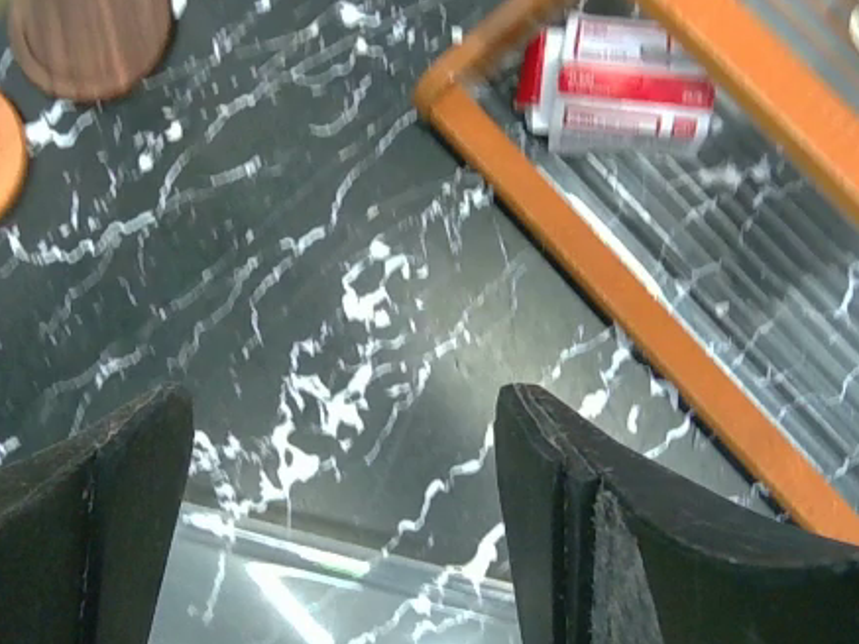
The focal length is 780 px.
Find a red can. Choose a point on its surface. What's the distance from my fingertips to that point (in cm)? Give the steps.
Where the fingertips would meet: pixel (342, 396), depth: about 14.9 cm
Red can: pixel (610, 87), depth: about 34.3 cm
Forward = object depth - fingertip depth = 34.3 - 14.9 = 19.4 cm
Right of the fingertips: about 10.8 cm
Down from the fingertips: about -11.6 cm
Total distance = sqrt(forward^2 + right^2 + down^2) = sqrt(19.4^2 + 10.8^2 + (-11.6)^2) = 25.1 cm
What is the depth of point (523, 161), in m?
0.360
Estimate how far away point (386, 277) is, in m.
0.383
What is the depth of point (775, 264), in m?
0.367
